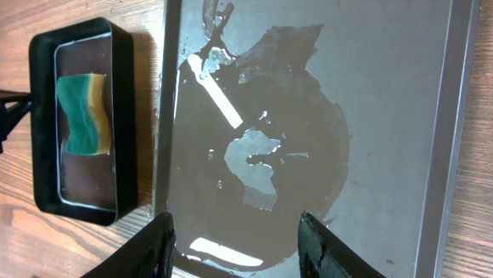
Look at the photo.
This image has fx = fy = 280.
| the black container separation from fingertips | 0.307 m. |
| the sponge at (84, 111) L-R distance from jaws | 0.211 m left. |
